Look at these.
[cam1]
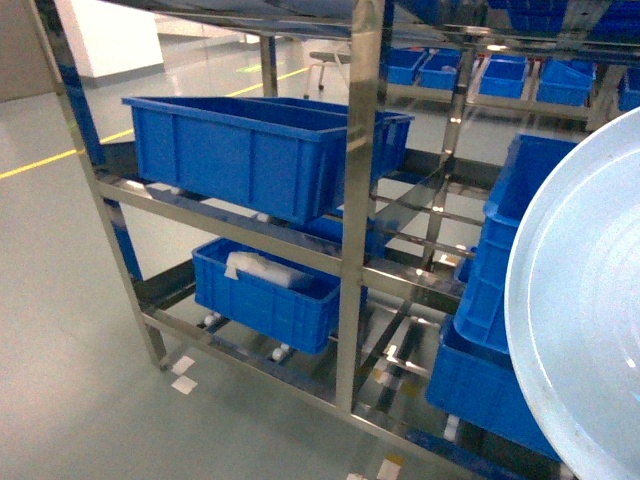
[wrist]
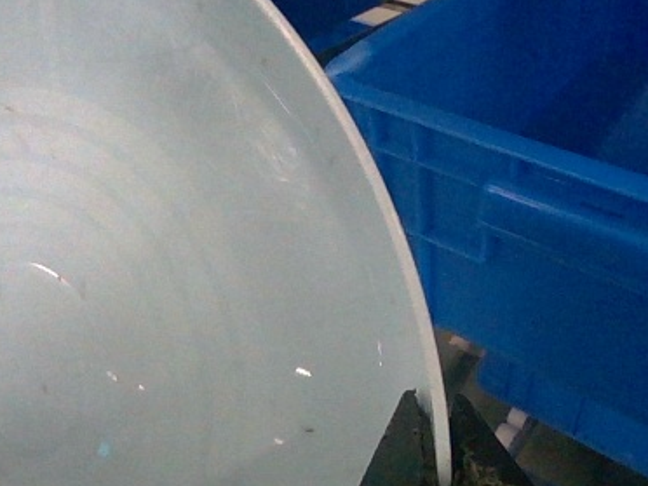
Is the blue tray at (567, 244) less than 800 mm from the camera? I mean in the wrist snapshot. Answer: Yep.
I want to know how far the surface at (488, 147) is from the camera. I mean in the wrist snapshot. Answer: 315 mm.
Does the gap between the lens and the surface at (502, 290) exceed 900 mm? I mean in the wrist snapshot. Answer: Nope.
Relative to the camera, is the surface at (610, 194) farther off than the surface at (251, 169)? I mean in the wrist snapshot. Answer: Yep.
